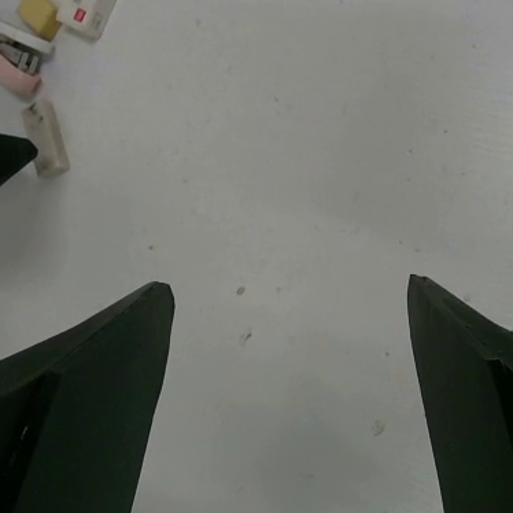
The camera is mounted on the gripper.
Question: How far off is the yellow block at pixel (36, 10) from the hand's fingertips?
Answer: 34.6 centimeters

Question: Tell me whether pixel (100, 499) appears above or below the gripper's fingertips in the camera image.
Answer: below

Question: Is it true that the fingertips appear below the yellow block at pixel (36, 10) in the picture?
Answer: yes

